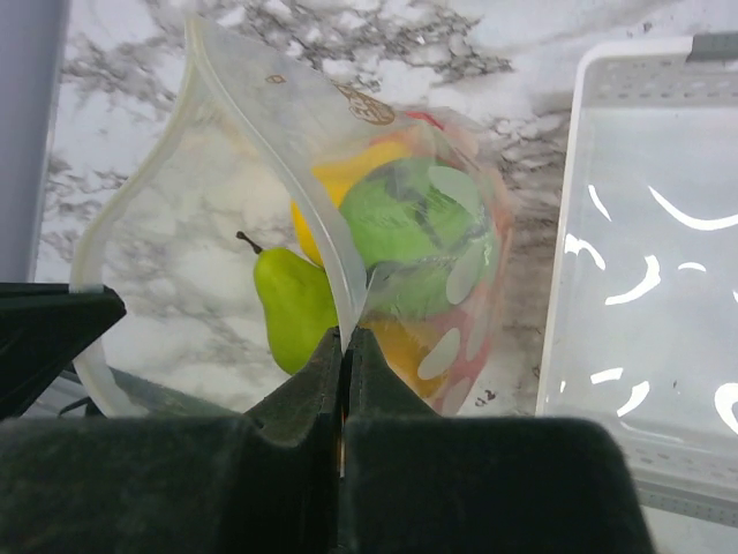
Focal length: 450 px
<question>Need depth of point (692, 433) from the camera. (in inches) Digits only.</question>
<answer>13.8</answer>
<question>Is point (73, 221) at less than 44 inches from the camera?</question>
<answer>yes</answer>
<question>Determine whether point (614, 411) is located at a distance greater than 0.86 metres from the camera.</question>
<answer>no</answer>
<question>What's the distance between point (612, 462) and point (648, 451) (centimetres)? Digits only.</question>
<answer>38.9</answer>
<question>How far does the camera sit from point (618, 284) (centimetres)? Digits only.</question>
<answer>36.5</answer>
